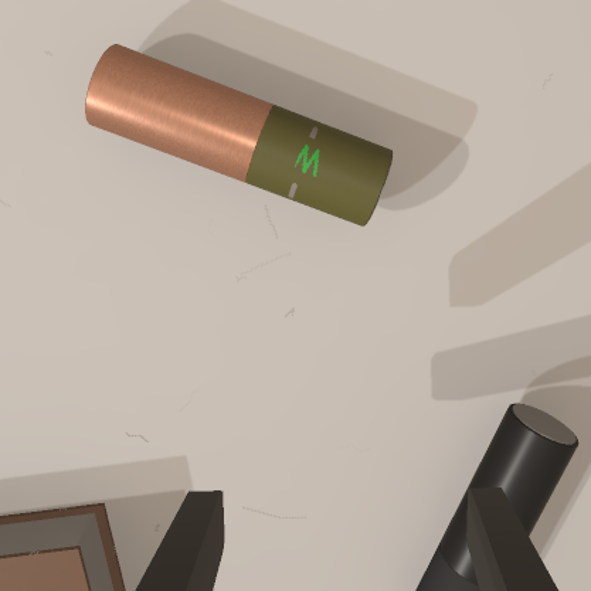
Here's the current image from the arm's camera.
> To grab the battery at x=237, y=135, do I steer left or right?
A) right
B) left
B) left
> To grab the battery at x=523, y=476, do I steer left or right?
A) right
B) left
A) right
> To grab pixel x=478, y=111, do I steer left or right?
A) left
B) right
B) right
